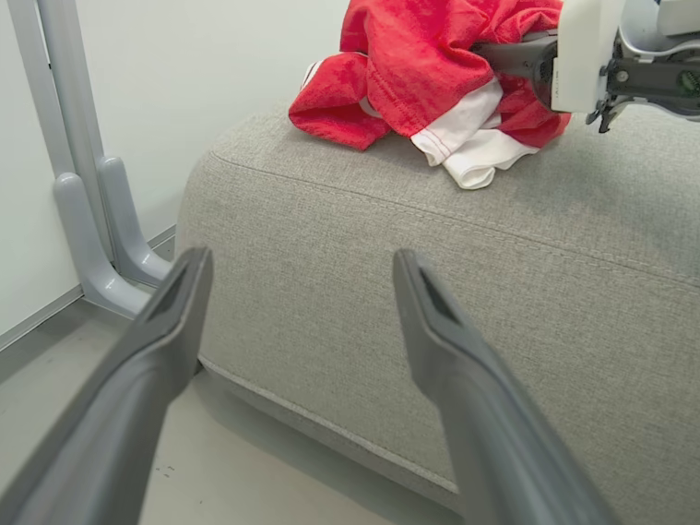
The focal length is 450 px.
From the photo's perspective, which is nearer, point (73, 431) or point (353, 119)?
point (73, 431)

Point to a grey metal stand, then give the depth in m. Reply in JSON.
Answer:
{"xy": [66, 106], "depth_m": 0.477}

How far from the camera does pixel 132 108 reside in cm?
56.4

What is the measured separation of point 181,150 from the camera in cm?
67.9

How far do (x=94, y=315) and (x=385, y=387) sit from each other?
474 mm

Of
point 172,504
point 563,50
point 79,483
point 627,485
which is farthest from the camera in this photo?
point 172,504

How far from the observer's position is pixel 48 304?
0.53 metres

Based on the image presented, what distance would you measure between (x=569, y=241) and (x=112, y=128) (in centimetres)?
53.1

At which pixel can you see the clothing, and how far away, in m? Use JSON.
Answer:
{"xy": [428, 59], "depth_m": 0.308}

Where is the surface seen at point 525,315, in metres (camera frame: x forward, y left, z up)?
(0.288, -0.104, -0.031)

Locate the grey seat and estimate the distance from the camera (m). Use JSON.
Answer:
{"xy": [621, 291], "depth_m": 0.275}

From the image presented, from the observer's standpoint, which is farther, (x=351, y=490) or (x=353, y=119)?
(x=351, y=490)

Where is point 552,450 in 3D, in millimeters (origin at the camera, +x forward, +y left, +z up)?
(69, -29, -27)

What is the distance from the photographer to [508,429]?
0.07 m

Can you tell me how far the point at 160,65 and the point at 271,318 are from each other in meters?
0.44

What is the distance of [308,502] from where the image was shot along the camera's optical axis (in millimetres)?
452

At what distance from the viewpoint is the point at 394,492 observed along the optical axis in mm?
477

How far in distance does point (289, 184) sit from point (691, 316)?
0.26 metres

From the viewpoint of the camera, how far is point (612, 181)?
1.028ft

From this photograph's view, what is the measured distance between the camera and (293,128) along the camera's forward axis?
0.38 metres
